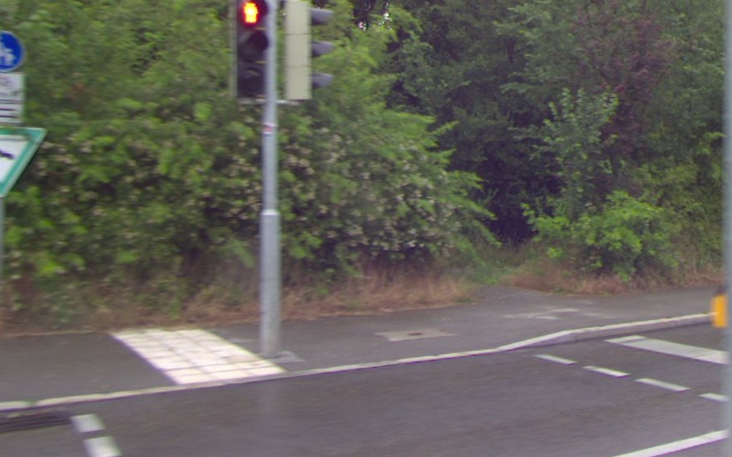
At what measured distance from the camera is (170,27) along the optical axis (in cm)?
1095

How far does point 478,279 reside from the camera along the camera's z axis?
46.6ft

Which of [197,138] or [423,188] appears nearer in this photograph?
[197,138]

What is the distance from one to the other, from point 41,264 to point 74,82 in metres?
2.27

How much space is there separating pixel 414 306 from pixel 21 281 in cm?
479

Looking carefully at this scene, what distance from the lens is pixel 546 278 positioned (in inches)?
508

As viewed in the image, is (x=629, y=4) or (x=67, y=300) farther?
(x=629, y=4)

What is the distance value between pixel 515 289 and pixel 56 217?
240 inches

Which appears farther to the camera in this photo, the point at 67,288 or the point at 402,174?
the point at 402,174

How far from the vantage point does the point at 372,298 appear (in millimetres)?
11254

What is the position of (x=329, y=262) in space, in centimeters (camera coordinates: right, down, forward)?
(-45, 43, 1157)

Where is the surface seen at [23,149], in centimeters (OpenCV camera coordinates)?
(-380, -89, 1014)

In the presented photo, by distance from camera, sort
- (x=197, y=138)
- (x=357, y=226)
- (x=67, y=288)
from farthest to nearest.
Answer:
1. (x=357, y=226)
2. (x=197, y=138)
3. (x=67, y=288)

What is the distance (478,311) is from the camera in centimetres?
994

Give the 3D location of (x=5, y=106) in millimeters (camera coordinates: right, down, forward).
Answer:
(-3847, -1289, 9722)

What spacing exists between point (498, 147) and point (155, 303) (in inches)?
448

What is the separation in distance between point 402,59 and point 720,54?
56.0ft

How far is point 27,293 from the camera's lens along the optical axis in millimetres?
9973

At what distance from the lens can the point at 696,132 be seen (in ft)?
48.7

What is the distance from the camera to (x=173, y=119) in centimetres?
1052

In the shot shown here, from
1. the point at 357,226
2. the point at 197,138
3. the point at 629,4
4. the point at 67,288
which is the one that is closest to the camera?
the point at 67,288

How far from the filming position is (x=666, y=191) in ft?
47.0

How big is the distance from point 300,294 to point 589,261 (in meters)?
4.72
